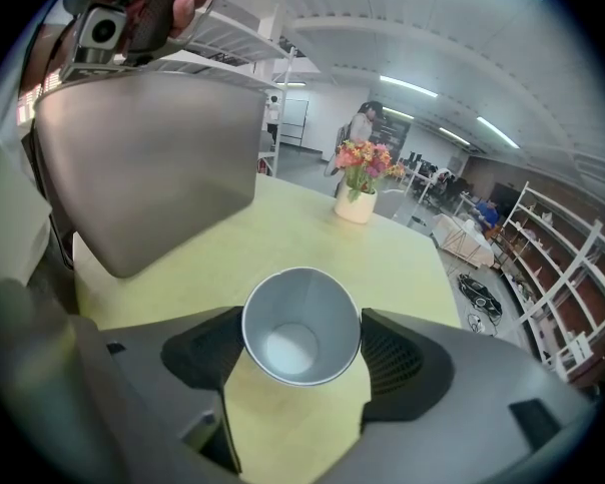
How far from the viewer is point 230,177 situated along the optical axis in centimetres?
25.3

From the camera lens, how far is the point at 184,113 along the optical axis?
4.72 inches

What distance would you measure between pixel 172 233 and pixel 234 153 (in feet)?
0.570

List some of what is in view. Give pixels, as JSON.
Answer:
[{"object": "grey cup", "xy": [300, 326]}]

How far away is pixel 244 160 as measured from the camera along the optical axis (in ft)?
0.867

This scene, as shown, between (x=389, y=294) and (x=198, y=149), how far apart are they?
370 millimetres

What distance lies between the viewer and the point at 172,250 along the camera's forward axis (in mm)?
199

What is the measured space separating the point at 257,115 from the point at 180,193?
20.2 centimetres

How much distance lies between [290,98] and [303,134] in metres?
1.500

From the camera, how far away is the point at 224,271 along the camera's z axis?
0.658ft

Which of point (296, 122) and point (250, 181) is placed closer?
point (250, 181)

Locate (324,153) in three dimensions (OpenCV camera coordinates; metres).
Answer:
(0.879, -3.525, 5.449)

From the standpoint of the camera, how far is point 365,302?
0.207 m

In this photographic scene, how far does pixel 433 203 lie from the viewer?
4.007 metres

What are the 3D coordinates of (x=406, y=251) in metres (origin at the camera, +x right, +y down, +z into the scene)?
(0.253, 0.024, 0.328)

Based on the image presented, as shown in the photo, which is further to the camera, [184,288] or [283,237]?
[283,237]

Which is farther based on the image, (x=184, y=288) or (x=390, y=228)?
(x=390, y=228)

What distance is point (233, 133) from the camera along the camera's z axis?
0.679 ft
